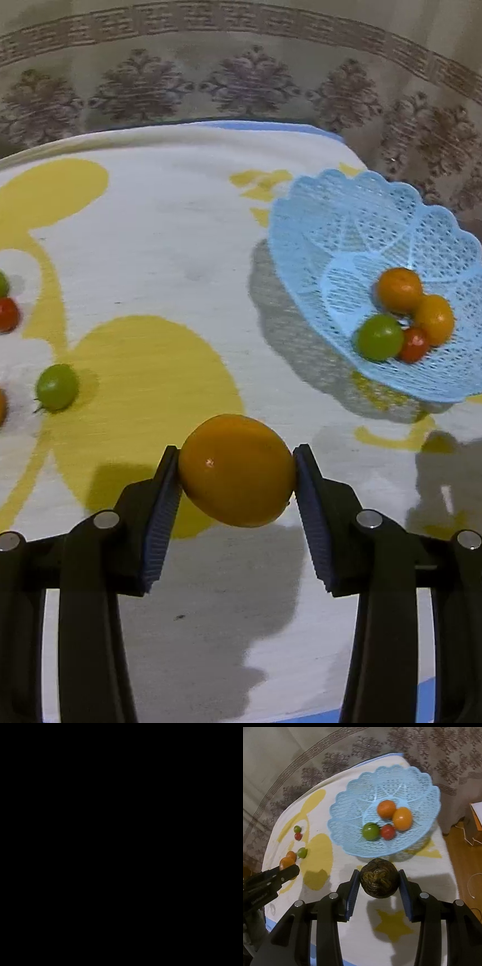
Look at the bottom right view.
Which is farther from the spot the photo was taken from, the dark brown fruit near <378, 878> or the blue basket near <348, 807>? The blue basket.
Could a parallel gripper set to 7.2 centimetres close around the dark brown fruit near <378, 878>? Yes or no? Yes.
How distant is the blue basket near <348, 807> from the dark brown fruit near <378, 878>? About 206 millimetres.
